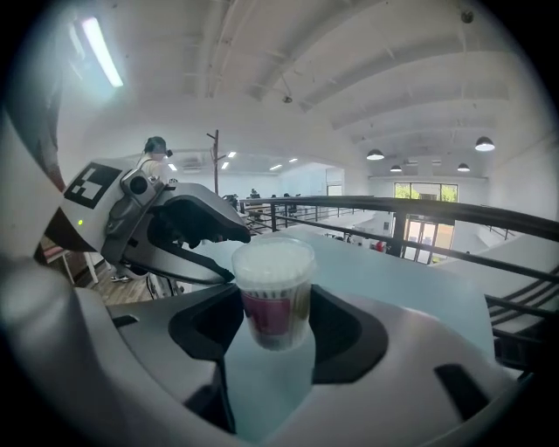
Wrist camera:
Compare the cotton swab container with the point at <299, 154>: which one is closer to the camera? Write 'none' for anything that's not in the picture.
cotton swab container
